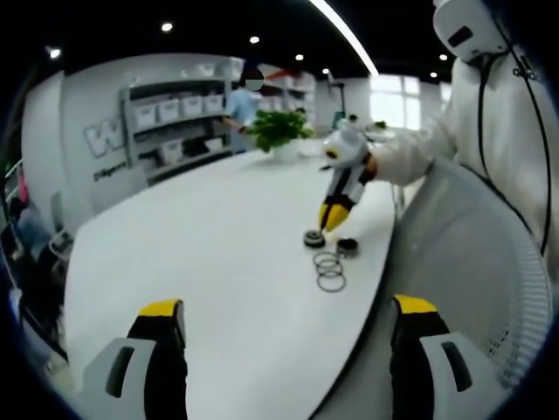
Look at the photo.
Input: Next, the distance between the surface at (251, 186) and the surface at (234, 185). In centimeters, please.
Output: Close to 9.2 cm.
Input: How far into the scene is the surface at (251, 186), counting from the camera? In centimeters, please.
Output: It's about 67.9 cm away.
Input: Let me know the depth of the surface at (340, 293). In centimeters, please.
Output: Depth: 24.2 cm.
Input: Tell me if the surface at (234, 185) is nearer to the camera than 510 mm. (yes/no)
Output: no
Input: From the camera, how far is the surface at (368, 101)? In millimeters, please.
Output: Around 3937 mm.
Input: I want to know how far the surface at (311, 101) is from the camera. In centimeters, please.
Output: It's 411.5 cm away.
